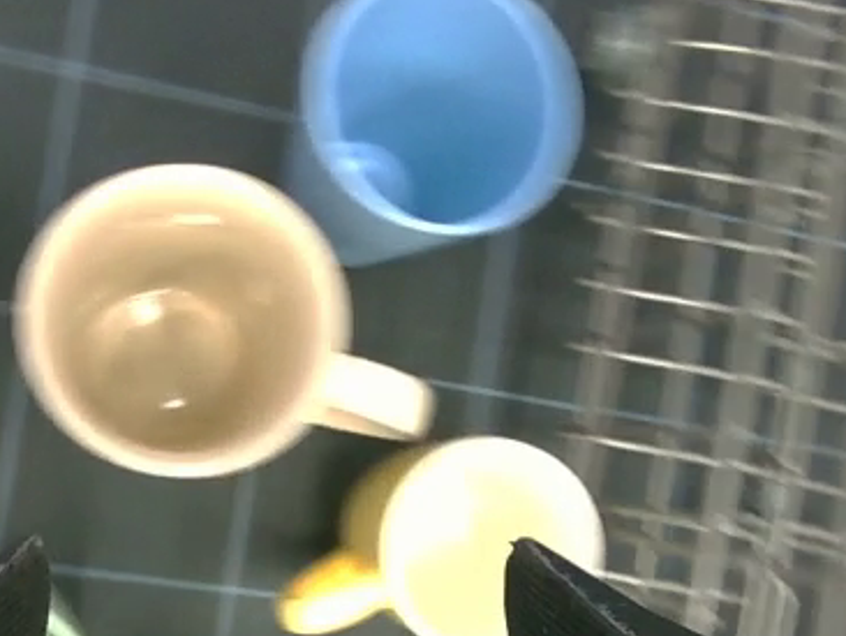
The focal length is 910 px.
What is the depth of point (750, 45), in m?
0.455
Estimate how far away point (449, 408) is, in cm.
43.0
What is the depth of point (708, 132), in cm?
44.6
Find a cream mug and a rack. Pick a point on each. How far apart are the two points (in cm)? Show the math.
Cream mug: at (183, 299), depth ≈ 39.6 cm
Rack: at (798, 431), depth ≈ 46.7 cm
Difference in the image plane ≈ 31.4 cm
Depth difference = 46.7 - 39.6 = 7.1 cm
Distance = √(difference in the image plane² + depth difference²) = √(31.4² + 7.1²) = 32.2 cm
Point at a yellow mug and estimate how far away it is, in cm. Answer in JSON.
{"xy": [435, 516], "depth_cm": 32.0}
